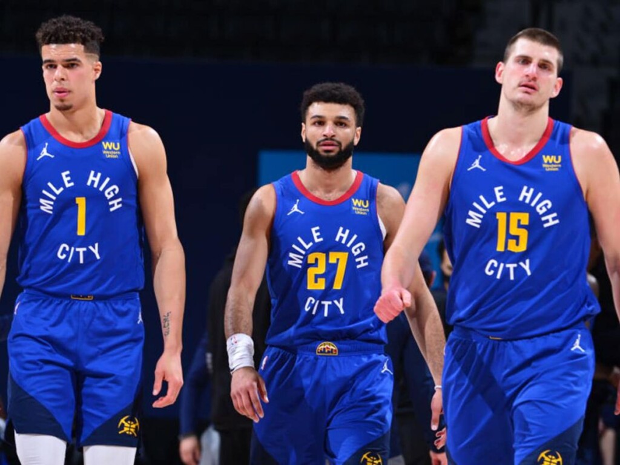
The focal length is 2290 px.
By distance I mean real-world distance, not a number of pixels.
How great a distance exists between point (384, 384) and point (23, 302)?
1.75 metres

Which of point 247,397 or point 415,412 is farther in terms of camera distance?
point 415,412

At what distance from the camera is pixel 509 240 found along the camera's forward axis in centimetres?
949

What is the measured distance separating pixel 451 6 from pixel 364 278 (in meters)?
14.0

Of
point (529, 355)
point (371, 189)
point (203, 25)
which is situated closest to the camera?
point (529, 355)

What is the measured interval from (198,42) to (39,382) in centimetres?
1344

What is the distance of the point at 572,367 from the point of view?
9254mm

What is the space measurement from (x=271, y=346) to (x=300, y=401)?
16.9 inches

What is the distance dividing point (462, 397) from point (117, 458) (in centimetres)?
150

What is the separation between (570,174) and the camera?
9517 mm

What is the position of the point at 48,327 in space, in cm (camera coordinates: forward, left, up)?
(988, 113, -41)

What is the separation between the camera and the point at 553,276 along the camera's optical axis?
9.43 m

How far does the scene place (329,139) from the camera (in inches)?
439

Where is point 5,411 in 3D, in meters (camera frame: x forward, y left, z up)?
(13.40, 1.78, -1.05)

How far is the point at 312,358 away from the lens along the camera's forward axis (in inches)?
421

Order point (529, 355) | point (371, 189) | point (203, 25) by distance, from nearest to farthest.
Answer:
point (529, 355) < point (371, 189) < point (203, 25)

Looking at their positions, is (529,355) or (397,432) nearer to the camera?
(529,355)

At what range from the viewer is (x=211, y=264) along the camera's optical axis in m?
20.0

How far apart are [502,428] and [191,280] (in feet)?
35.0

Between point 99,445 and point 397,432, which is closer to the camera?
point 99,445

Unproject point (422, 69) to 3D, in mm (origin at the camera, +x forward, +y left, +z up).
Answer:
(20061, -988, 1423)

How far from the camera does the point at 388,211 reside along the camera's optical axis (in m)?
11.1

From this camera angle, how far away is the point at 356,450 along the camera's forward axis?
10.3 m
